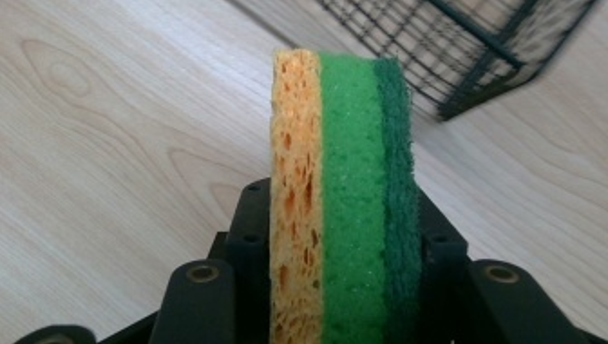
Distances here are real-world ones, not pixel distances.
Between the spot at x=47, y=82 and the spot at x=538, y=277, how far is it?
27.7 cm
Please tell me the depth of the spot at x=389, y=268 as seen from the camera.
6.4 cm
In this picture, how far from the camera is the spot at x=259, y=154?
20.5 cm
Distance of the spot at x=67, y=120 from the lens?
20.4 cm
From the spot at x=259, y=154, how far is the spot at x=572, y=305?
18.0 cm
